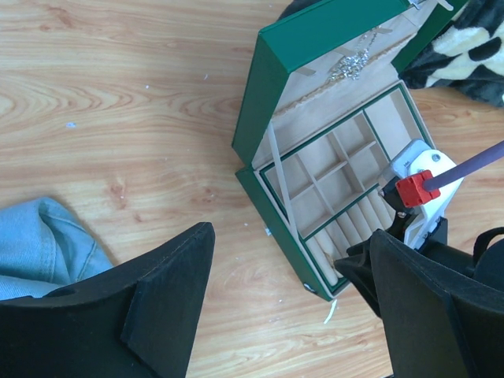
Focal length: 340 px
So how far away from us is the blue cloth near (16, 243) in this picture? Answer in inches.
11.1
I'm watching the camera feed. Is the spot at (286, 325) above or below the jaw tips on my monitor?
below
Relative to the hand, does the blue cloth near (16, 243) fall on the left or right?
left
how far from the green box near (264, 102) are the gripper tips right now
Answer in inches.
4.5
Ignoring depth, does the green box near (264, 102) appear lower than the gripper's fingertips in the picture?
no
